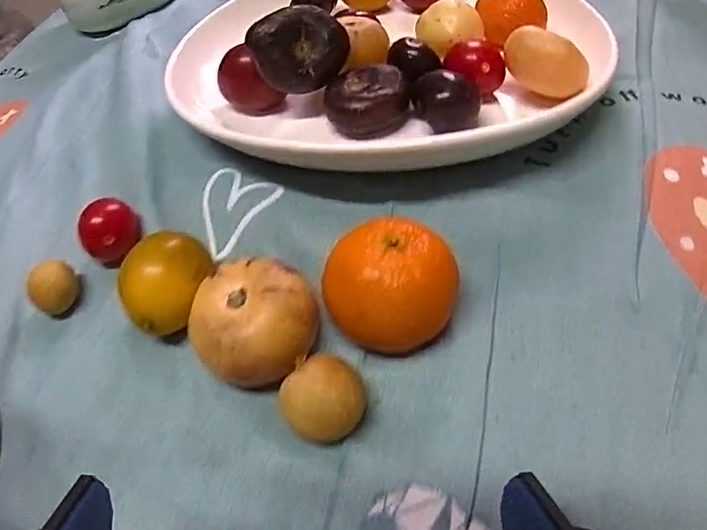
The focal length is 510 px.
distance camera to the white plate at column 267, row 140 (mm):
191
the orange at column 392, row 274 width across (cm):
4
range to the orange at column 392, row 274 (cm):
15
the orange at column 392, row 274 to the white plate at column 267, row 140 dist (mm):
82
